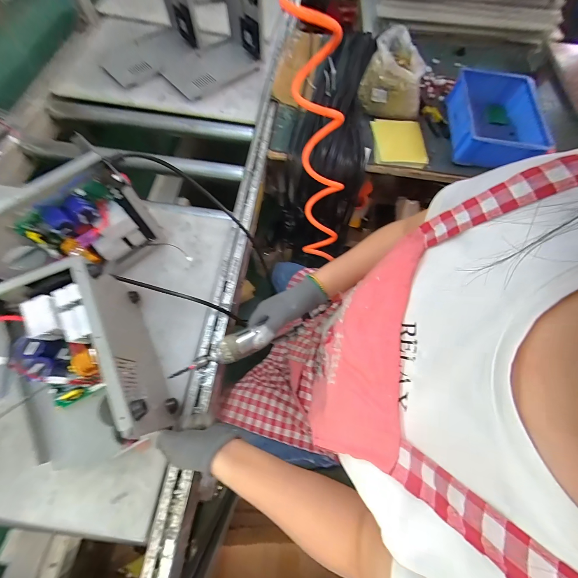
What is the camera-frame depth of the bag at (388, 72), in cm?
74.4
